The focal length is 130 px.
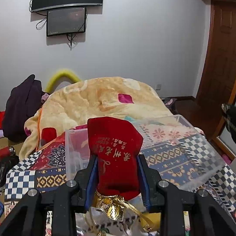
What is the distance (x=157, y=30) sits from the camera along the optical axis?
1384 mm

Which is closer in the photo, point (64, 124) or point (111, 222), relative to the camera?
point (111, 222)

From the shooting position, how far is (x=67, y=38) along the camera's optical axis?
1.15 meters

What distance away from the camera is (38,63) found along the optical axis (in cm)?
117.4

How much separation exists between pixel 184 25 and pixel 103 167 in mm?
2152

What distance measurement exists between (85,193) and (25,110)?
0.73m

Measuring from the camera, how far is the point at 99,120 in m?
0.12

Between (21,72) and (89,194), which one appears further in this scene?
(21,72)

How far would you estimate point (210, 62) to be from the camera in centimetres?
167.6

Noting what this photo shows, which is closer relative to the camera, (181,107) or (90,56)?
(90,56)

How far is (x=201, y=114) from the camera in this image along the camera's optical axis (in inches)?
71.98

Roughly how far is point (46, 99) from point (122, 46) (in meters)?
1.08

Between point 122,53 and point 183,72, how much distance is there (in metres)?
1.08

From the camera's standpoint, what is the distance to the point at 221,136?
1.17 m

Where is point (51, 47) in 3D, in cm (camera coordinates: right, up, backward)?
(-69.5, 74.8, -114.5)

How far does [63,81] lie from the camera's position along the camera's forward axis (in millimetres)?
1377

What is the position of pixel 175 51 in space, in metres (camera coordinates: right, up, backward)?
(0.826, 0.980, -1.629)
